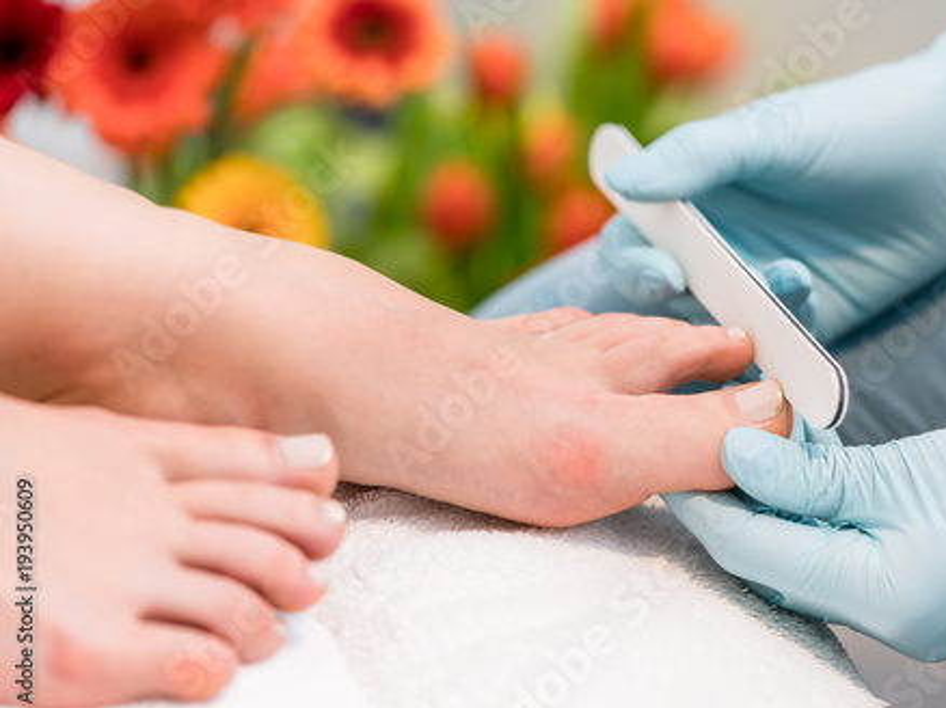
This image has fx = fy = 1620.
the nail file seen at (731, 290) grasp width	1.7 centimeters.
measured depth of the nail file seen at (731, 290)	48.2 centimeters.
